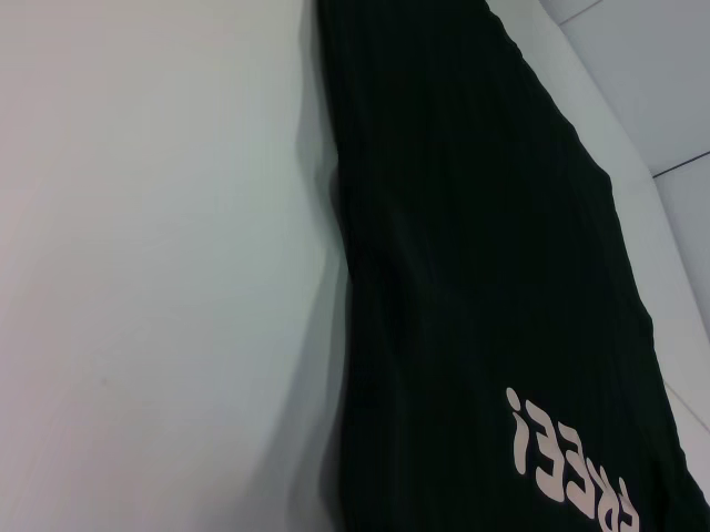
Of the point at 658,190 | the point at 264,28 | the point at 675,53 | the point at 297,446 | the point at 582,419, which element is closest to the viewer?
the point at 297,446

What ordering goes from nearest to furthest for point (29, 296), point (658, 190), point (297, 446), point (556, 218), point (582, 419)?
point (29, 296), point (297, 446), point (582, 419), point (556, 218), point (658, 190)

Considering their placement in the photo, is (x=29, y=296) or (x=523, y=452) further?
(x=523, y=452)

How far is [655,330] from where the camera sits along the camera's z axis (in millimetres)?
752

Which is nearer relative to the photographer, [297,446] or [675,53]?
[297,446]

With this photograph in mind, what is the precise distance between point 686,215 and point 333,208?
104.0cm

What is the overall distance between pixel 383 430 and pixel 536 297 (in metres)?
0.251

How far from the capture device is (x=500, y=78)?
60.1 centimetres

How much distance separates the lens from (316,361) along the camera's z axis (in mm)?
250

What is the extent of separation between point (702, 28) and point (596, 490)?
0.852 m

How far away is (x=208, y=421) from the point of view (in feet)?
0.649

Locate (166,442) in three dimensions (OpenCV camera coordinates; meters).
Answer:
(-0.049, 0.047, 0.184)

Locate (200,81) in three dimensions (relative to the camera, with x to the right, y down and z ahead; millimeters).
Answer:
(-56, -72, 260)

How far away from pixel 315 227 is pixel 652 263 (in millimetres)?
739

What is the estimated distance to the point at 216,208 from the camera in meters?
0.238

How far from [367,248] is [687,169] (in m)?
1.094

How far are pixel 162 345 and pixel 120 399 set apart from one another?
0.022m

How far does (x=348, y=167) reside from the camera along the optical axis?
1.030 ft

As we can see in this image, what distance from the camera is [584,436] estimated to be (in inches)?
17.20

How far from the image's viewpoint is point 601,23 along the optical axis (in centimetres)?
100.5

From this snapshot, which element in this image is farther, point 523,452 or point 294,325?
point 523,452

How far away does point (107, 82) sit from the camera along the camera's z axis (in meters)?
0.219

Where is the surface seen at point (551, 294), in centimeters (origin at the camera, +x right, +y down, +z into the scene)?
(14.9, 1.7, 49.6)
